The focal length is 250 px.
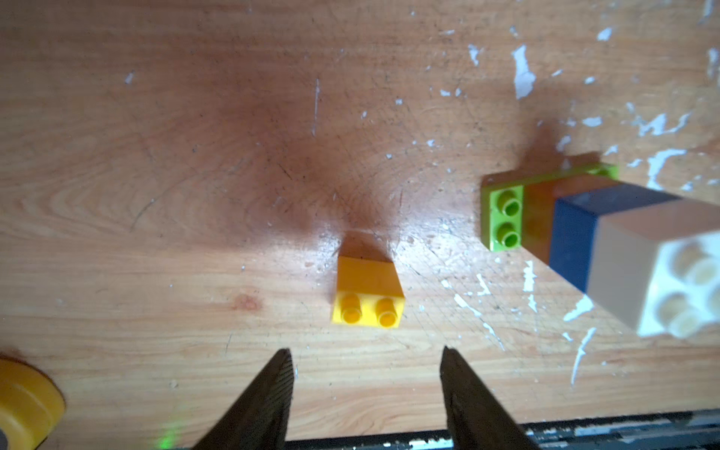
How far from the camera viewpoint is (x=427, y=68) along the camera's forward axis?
10.8cm

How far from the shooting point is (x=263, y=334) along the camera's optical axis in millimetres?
149

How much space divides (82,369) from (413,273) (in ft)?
0.656

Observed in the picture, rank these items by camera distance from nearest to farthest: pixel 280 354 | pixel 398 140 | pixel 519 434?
pixel 519 434
pixel 280 354
pixel 398 140

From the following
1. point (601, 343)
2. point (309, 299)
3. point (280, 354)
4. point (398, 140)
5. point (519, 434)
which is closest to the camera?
point (519, 434)

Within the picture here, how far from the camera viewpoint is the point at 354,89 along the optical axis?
10.9 centimetres

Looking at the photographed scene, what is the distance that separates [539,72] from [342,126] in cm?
9.1

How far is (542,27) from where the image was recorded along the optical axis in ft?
0.349

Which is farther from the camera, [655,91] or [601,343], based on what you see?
[601,343]

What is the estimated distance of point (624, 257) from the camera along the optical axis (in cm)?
7.9

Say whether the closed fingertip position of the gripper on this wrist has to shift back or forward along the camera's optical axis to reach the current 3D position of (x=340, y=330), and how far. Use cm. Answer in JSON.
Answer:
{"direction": "forward", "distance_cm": 5.8}

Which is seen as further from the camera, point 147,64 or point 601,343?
point 601,343

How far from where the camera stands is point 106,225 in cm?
12.0

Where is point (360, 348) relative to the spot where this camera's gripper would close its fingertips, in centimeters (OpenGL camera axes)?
(-0.2, -2.7, -6.4)

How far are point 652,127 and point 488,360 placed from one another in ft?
0.502

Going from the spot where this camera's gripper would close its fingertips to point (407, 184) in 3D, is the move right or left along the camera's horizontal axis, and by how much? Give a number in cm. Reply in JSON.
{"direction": "right", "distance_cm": 2.2}

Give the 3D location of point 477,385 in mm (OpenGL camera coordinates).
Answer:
(32, -44, -71)

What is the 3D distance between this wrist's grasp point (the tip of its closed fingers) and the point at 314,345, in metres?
0.071

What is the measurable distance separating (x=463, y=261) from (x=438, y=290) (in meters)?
0.022

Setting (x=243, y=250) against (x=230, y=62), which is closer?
(x=230, y=62)

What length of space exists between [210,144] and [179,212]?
3.6 cm

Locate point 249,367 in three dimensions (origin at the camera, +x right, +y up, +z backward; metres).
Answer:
(-0.071, -0.087, -0.157)

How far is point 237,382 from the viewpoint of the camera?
0.160m

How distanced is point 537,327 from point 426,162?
0.133m

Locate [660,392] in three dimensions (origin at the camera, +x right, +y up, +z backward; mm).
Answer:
(237, -131, -200)

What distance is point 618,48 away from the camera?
0.366 feet

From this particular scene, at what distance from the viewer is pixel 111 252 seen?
0.409ft
